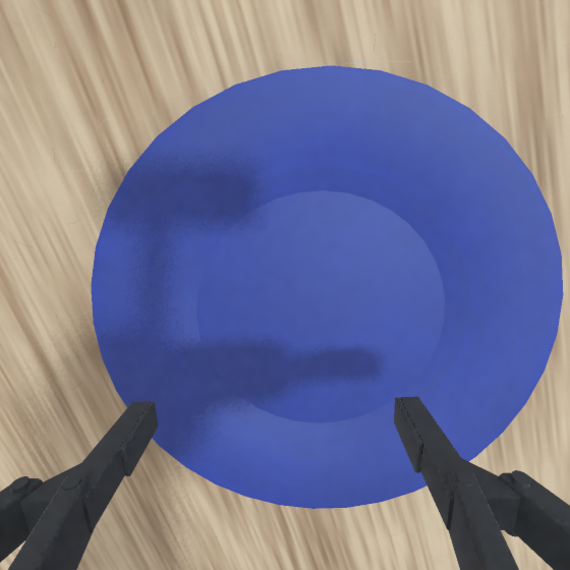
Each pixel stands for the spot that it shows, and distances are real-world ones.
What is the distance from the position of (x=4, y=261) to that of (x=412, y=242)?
21.3 cm

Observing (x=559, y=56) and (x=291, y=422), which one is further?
(x=291, y=422)

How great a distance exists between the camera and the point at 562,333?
0.605ft

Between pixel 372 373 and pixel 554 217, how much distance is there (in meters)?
0.119

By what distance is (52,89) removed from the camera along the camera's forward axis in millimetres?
160

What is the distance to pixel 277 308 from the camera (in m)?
0.182

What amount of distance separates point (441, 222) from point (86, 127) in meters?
0.175

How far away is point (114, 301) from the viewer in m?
0.172

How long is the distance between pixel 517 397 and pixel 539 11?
17.6cm

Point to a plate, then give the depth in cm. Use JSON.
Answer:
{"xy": [326, 283], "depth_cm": 17.7}

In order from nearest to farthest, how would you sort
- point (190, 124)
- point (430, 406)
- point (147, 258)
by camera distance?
1. point (190, 124)
2. point (147, 258)
3. point (430, 406)

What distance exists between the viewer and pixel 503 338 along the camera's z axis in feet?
0.568

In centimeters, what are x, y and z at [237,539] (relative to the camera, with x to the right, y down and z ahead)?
(-3.2, 17.3, 23.4)

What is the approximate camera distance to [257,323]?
18.5 centimetres

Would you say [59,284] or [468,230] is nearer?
[468,230]

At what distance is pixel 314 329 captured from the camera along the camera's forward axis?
185 millimetres

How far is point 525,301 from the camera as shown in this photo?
0.166m

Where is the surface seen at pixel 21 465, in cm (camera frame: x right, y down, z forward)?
(-17.0, 11.7, 22.3)
